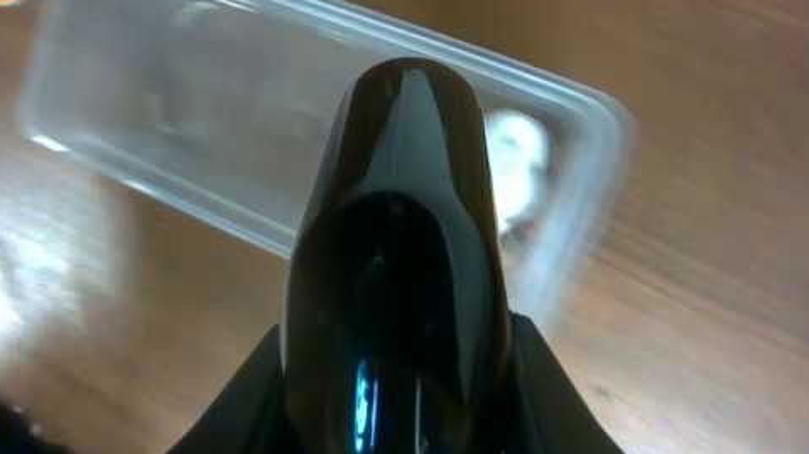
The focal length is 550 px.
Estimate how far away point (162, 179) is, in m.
0.41
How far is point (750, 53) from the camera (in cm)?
32.3
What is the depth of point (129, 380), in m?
0.42
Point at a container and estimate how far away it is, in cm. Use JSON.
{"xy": [200, 59], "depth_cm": 40.3}
